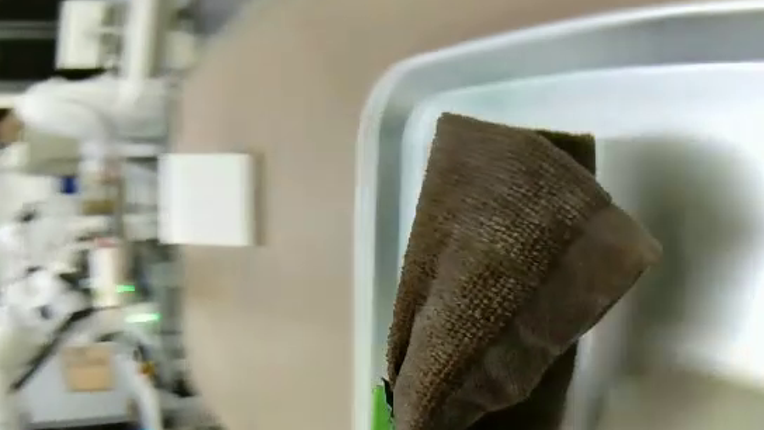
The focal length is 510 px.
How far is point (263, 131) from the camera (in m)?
0.55
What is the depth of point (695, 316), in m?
0.18
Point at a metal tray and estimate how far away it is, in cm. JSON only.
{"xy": [704, 426], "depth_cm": 17.8}
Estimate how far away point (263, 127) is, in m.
0.55
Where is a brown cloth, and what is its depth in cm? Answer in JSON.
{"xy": [523, 253], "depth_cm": 10.9}
